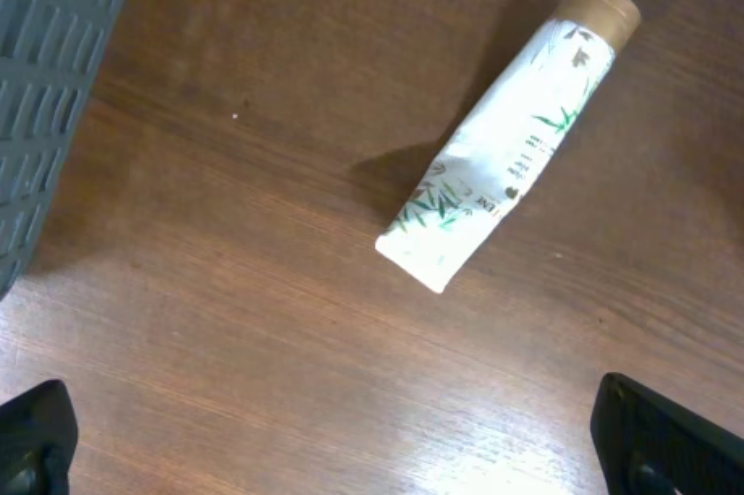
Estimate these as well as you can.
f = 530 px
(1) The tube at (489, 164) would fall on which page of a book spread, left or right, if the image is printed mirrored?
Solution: Left
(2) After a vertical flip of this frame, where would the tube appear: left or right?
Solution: Right
